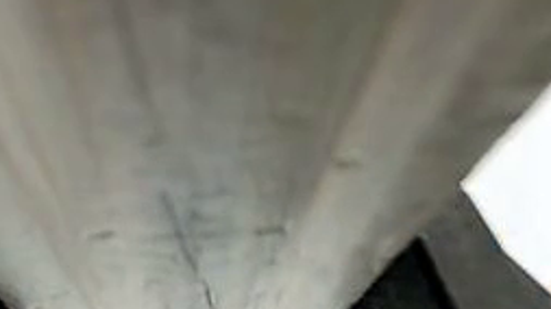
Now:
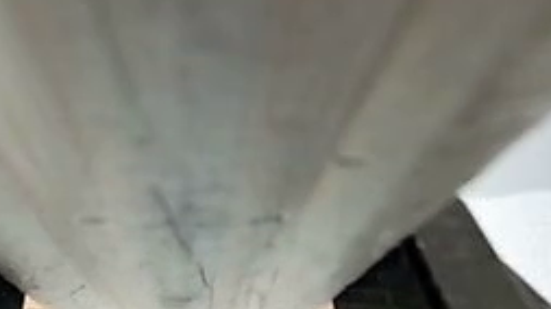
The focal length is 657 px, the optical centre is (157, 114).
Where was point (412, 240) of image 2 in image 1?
on the gripper
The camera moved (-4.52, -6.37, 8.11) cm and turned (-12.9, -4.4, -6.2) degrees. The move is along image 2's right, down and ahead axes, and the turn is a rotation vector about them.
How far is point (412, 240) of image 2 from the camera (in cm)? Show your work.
Match in image 1: it moves with the camera, so can't triangulate
Depth: about 6.8 cm
